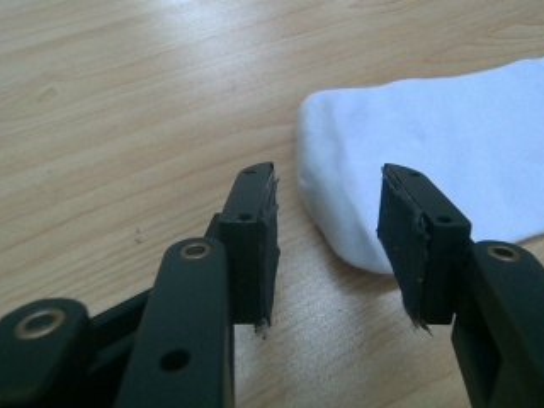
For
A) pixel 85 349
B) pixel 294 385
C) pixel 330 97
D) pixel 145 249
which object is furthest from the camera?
pixel 330 97

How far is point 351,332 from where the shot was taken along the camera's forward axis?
0.112 m

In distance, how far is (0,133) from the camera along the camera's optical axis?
0.164 metres

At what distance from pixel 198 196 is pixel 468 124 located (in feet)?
0.375

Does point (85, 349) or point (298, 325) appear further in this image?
point (298, 325)

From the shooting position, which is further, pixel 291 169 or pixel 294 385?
pixel 291 169

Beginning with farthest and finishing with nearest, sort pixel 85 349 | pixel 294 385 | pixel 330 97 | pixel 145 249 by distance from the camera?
pixel 330 97
pixel 145 249
pixel 294 385
pixel 85 349

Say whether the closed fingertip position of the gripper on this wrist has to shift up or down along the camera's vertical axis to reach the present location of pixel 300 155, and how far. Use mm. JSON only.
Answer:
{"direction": "up", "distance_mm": 21}

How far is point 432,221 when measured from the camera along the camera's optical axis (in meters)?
0.074

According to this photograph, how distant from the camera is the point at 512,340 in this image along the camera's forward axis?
0.054 meters

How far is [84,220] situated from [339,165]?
95mm

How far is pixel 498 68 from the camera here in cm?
16.3

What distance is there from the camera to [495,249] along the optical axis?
71 mm

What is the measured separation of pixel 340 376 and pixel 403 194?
0.057 metres

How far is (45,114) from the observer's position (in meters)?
0.168

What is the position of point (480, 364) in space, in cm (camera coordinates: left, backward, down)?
(-3.9, -6.6, 3.0)

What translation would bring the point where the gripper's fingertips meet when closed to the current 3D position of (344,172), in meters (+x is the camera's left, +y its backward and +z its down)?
(-0.007, -0.023, -0.013)

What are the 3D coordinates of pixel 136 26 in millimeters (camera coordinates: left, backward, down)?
(70, -198, -92)

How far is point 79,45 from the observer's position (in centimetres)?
19.2

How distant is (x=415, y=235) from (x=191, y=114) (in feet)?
0.377

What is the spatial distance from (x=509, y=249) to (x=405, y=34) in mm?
149

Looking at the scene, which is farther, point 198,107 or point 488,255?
point 198,107

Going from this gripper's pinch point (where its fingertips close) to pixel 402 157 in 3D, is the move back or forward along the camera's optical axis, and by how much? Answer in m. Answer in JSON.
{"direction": "forward", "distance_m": 0.031}

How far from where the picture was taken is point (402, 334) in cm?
11.0

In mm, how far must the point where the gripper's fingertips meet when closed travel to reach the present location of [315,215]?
21

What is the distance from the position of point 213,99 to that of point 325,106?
0.051 metres

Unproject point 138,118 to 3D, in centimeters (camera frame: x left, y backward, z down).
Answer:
(5.7, -16.4, -3.7)
